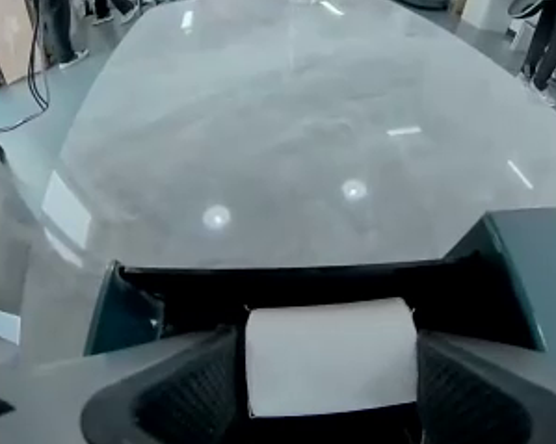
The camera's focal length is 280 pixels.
what depth is the point at (67, 208) at
Tell me briefly.

About 22.9 cm from the camera.

Along the viewing direction, how far away is the point at (516, 25)? Tell me briefly.

241.2 cm.

Guess how far the point at (67, 121) is from the lens. Tell me briefly.

About 182.8 cm.

Q: distance between the point at (67, 208) and the point at (67, 121)? Tell me briefly.

roughly 224.9 cm

Let me know the depth of the point at (374, 112). Tell me briefly.

Estimated at 28.8 cm.

the depth at the point at (274, 86)? Tell me briefly.

Depth: 32.3 cm.

